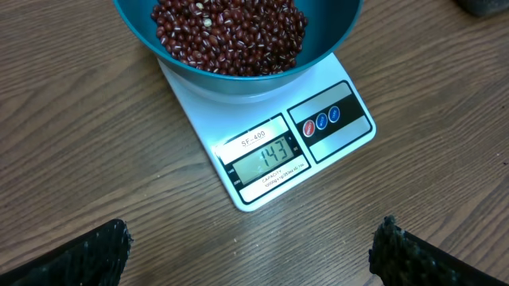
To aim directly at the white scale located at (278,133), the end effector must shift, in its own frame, down.
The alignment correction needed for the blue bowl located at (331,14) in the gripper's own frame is 60mm right and 75mm up.
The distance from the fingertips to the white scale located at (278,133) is 141mm.
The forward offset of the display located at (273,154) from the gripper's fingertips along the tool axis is 127mm.
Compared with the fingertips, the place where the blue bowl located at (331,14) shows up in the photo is higher.
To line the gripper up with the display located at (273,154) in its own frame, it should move 15mm right and 35mm down.
